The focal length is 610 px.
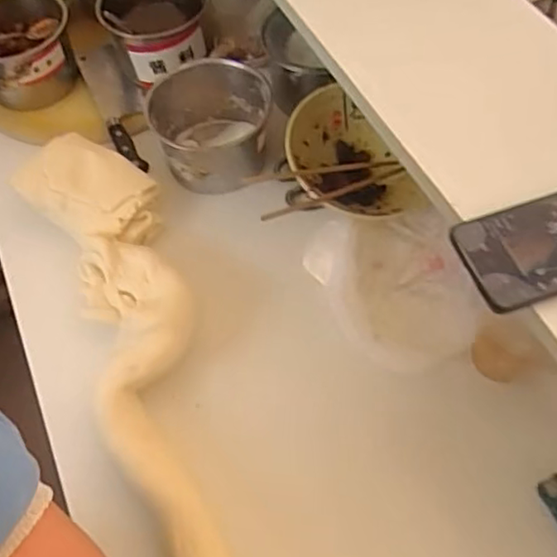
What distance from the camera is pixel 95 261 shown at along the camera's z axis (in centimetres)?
70.6

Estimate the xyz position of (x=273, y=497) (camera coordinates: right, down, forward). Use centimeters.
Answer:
(-0.6, 24.0, 68.2)

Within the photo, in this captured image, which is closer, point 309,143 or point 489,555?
point 489,555

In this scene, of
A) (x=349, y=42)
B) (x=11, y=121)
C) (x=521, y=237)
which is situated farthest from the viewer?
(x=11, y=121)

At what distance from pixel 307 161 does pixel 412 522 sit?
44.1 cm

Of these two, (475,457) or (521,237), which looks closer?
(521,237)

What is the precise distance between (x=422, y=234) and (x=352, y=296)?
120 millimetres

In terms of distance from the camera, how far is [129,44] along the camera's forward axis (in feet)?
2.613

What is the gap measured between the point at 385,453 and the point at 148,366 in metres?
0.272

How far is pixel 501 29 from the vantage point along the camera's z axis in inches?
26.62

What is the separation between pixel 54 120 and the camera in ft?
2.751

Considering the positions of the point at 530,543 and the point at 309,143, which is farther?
the point at 309,143

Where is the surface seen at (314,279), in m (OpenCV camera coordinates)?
(0.042, 0.000, 0.736)

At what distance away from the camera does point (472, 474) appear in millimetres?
652

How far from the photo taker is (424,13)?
71.3 cm

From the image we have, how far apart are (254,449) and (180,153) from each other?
1.167ft

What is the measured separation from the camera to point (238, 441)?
0.683 m

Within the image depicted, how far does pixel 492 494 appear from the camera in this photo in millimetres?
644

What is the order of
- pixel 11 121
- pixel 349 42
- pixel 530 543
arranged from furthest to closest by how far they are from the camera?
pixel 11 121, pixel 349 42, pixel 530 543

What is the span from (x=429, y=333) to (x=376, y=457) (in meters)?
0.146

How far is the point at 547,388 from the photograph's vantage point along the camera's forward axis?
62.1 cm

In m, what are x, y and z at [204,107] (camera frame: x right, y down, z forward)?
(-0.104, -0.240, 0.848)

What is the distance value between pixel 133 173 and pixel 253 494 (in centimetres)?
40.7
